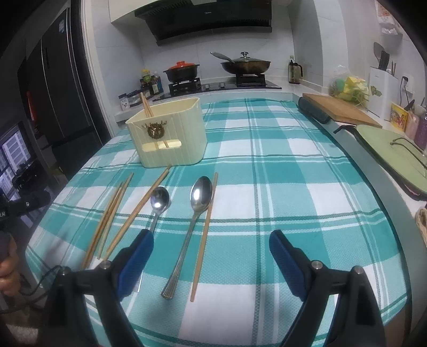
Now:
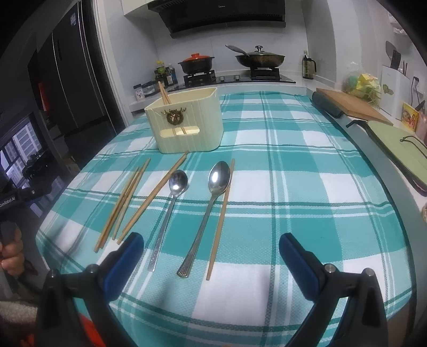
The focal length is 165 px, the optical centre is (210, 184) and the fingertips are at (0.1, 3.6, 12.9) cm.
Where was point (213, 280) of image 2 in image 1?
[197, 301]
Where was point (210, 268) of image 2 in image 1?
[194, 289]
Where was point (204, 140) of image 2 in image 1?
[186, 154]
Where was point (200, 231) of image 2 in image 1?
[182, 251]
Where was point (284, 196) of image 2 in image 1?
[269, 211]
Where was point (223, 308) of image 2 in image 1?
[209, 328]
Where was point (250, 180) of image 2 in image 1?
[233, 195]
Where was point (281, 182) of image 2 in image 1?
[266, 196]
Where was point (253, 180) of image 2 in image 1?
[237, 195]
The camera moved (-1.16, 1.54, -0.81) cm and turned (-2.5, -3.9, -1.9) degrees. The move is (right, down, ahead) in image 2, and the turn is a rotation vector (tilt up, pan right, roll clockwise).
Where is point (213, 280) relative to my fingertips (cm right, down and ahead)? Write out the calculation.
Match in image 1: (197, 301)
Lens distortion: too large to triangulate
Depth: about 16.8 cm
Right of the camera: about 0.3 cm
Down from the camera: about 11.1 cm
From the fingertips = (right, down, depth) - fingertips = (0.3, 11.1, 16.8) - (0.1, 3.6, 12.9) = (0.2, 7.5, 3.9) cm
Between the fingers? no
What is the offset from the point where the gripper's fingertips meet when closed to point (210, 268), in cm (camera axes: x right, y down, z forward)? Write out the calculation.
Match in image 1: (194, 289)
Lens distortion: too large to triangulate
Depth: about 18.0 cm
Right of the camera: about 0.0 cm
Down from the camera: about 10.1 cm
From the fingertips = (right, down, depth) - fingertips = (0.0, 10.1, 18.0) - (0.1, 3.6, 12.9) = (-0.1, 6.5, 5.1) cm
Between the fingers? no
